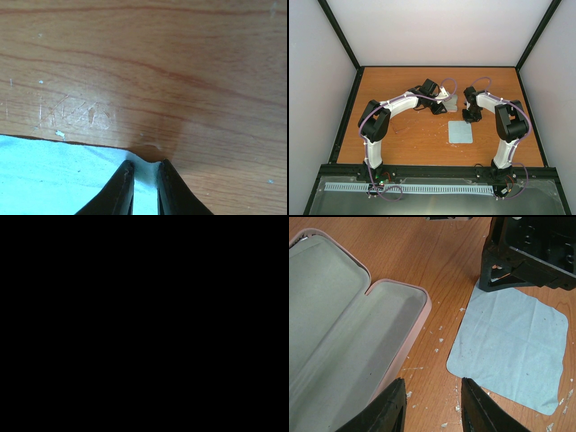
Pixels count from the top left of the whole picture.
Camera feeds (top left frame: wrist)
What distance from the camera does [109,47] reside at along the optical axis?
69 millimetres

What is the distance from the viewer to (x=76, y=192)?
11.1cm

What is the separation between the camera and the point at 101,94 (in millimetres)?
79

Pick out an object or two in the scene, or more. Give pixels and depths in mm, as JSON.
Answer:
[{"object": "light blue square cloth", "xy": [54, 179], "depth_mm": 108}]

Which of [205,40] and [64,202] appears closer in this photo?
[205,40]

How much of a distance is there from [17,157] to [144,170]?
0.07m

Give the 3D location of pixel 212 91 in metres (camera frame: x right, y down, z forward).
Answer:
(0.029, -0.006, 0.073)

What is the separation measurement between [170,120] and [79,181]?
70 millimetres

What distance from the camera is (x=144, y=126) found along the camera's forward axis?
8.4cm

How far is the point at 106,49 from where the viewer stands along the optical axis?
7.0 cm

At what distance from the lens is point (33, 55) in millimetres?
73

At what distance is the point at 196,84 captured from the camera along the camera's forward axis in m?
0.07

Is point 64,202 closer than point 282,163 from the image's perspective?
No

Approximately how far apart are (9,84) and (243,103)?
0.346ft

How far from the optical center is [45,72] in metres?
0.08

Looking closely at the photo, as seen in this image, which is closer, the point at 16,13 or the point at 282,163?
the point at 16,13

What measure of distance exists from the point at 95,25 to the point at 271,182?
0.379 ft

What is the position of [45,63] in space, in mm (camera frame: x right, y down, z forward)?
(-42, -19, 74)
